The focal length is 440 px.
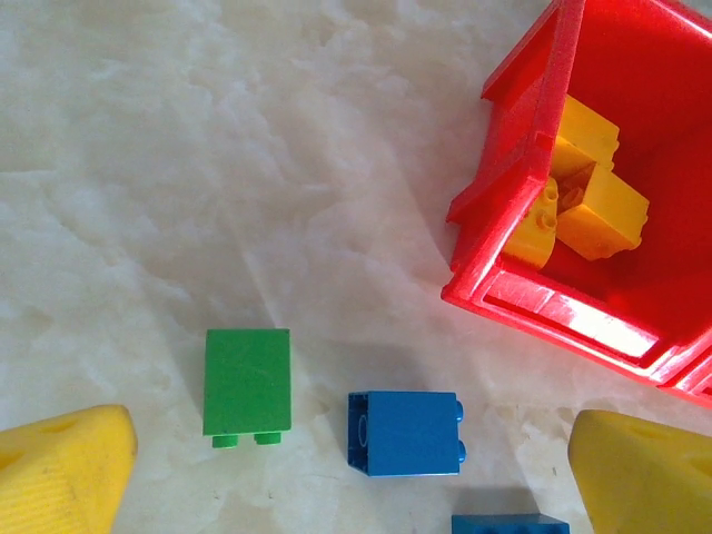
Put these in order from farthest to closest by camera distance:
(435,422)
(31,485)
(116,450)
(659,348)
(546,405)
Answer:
(546,405) → (659,348) → (435,422) → (116,450) → (31,485)

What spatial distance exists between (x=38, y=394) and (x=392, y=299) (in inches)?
6.16

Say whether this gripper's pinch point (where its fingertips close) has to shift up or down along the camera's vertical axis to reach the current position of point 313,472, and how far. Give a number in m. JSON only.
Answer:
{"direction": "down", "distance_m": 0.053}

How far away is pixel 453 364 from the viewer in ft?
0.718

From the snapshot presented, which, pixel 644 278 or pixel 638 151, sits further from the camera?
pixel 638 151

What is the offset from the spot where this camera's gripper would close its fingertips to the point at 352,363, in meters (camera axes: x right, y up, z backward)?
(0.001, -0.009, -0.113)

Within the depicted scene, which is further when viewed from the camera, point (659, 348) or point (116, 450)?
point (659, 348)

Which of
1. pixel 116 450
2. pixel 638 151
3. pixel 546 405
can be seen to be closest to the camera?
pixel 116 450

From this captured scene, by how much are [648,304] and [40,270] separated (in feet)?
0.968

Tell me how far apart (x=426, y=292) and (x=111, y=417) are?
16.6 centimetres

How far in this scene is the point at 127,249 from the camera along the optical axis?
0.195 m

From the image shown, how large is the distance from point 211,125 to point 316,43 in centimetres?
8.3

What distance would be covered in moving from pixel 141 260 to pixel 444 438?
0.151 m

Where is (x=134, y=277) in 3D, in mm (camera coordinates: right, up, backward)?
(-95, -3, -192)

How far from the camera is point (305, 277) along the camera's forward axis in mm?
212

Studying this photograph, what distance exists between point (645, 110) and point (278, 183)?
0.747ft

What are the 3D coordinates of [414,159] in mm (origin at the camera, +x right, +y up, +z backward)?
(37, 63, -247)

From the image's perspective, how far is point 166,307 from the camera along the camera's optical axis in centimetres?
19.2

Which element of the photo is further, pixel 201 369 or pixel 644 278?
pixel 644 278

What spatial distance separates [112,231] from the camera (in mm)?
195

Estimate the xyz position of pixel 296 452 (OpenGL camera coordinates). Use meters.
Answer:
(-0.023, -0.079, -0.189)

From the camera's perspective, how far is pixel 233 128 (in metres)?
0.224

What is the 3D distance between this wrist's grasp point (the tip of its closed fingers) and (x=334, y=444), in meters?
0.109

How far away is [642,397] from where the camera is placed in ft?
0.794

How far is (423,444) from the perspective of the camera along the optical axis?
172mm

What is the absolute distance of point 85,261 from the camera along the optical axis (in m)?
0.189

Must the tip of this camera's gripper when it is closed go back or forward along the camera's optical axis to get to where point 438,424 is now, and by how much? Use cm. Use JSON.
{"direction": "forward", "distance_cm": 8.2}
